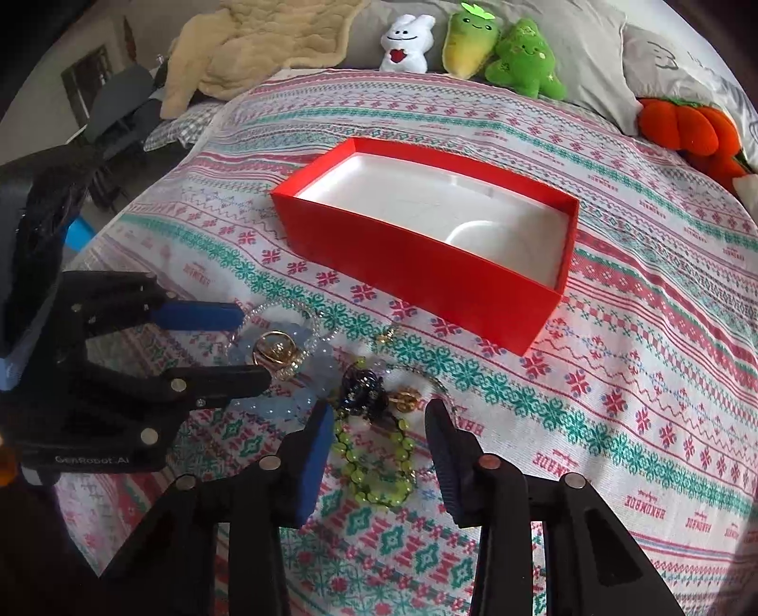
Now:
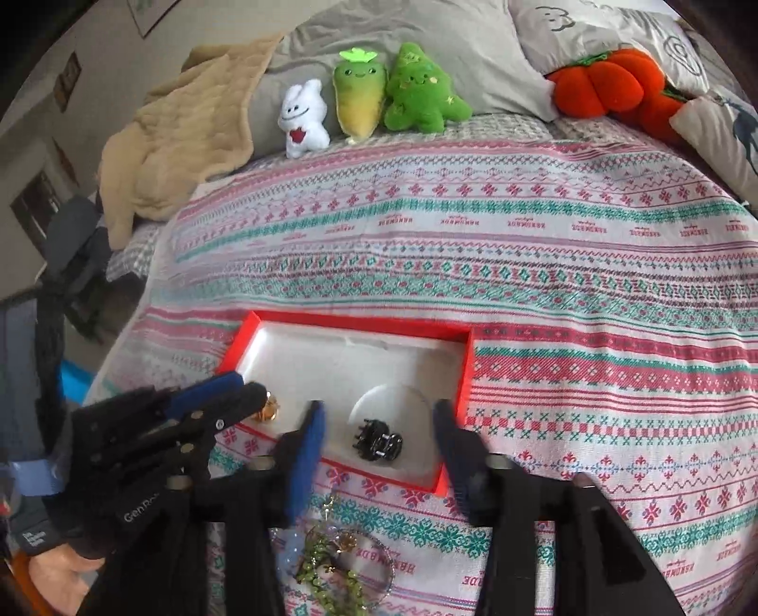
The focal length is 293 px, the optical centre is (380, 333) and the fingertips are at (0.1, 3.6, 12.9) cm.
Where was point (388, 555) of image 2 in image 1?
[452, 407]
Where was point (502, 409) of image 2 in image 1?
[578, 295]
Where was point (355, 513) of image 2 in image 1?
[417, 351]
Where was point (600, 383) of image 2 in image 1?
[657, 309]
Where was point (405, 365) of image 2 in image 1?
[509, 213]
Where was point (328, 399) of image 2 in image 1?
[418, 221]
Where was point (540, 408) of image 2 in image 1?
[610, 306]
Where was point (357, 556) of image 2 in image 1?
[410, 411]
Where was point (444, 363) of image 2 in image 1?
[548, 223]
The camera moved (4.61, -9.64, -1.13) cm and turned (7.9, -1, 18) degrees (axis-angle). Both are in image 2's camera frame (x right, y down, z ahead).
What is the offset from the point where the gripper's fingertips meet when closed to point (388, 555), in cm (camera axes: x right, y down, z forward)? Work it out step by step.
In image 1: (452, 407)
Lens distortion: too large to triangulate
Depth by eye ~ 14.6 cm
Right of the camera ~ 0.5 cm
Down from the camera ~ 14.0 cm
From the fingertips = (right, down, depth) - fingertips = (0.5, 14.0, 14.6) - (0.1, 3.6, 12.9) = (0.4, 10.4, 1.7) cm
Between the fingers? no
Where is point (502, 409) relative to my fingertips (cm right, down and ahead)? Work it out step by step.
In image 1: (578, 295)
Lens distortion: too large to triangulate
Depth by eye ~ 18.1 cm
Right of the camera ~ 8.3 cm
Down from the camera ~ 5.1 cm
From the fingertips = (right, down, depth) - fingertips = (8.3, 5.1, 18.1) - (0.1, 3.6, 12.9) = (8.2, 1.5, 5.2) cm
Between the fingers? no
